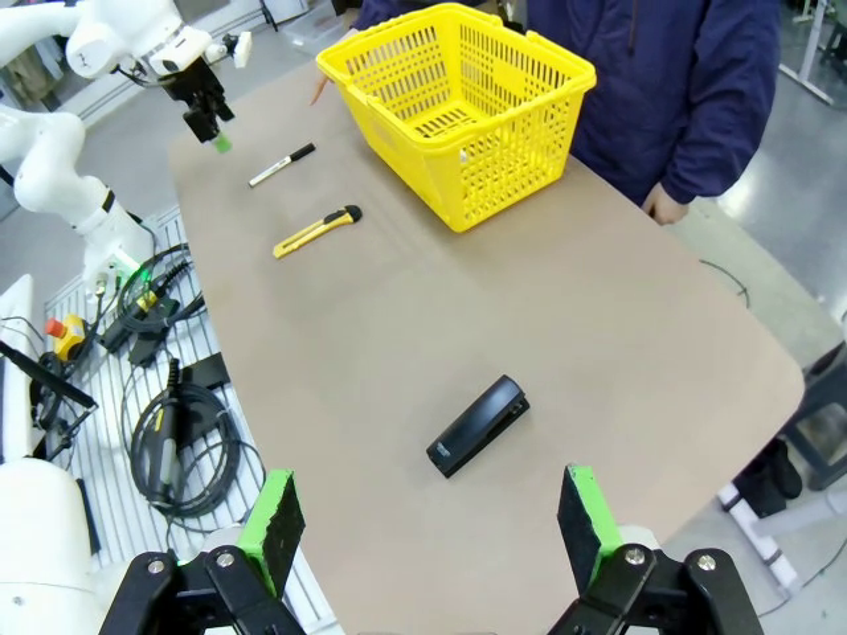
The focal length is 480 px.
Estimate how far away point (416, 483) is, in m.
0.487
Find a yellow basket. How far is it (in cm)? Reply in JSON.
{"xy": [465, 106], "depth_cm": 78.6}
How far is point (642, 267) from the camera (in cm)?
57.0
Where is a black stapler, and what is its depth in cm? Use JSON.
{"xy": [478, 423], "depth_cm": 45.9}
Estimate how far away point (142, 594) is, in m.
0.075
